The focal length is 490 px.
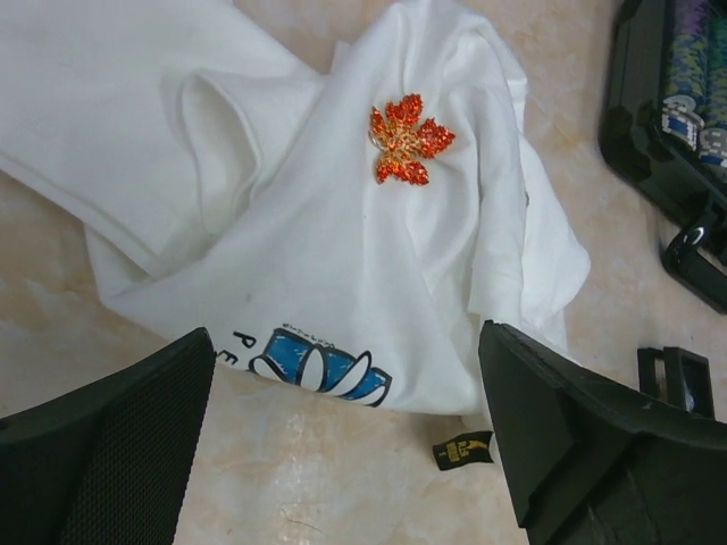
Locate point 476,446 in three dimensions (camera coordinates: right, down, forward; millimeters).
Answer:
(62, 95, 269)

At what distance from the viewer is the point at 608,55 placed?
1.578 ft

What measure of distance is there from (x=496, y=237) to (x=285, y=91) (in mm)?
127

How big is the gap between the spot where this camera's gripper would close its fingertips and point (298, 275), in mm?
71

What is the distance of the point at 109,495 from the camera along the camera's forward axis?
0.08 metres

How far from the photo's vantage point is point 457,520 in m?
0.28

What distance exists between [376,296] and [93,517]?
6.73 inches

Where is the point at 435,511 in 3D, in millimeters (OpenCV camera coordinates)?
(41, 135, 276)

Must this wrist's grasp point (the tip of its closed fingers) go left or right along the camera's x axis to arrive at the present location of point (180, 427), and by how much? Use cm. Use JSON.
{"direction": "left", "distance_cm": 4.0}

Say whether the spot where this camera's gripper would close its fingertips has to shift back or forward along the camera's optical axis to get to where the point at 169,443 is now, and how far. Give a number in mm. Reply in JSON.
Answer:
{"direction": "back", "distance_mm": 40}

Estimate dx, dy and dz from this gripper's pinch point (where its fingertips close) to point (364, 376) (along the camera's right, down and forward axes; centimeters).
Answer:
(0.4, 3.0, 8.6)

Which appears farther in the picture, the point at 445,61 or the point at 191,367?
the point at 445,61

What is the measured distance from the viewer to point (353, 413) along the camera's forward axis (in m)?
0.26

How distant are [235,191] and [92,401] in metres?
0.14

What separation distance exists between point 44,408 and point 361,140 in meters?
0.18

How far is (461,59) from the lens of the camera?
25.7 cm

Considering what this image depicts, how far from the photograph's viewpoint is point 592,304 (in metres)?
0.39

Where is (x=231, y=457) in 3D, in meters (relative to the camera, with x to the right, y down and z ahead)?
(-0.062, 0.086, 0.226)

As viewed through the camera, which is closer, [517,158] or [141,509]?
[141,509]

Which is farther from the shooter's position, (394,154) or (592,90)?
(592,90)

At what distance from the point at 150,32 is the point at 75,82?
0.122 feet

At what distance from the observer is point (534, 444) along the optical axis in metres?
0.11

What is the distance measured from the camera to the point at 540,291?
12.11 inches

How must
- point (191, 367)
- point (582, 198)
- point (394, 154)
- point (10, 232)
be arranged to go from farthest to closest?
point (582, 198) → point (394, 154) → point (10, 232) → point (191, 367)

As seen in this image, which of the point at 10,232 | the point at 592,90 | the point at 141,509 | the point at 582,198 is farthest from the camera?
the point at 592,90

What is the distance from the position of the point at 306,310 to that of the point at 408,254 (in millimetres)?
63

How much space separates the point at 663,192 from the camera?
1.438 ft
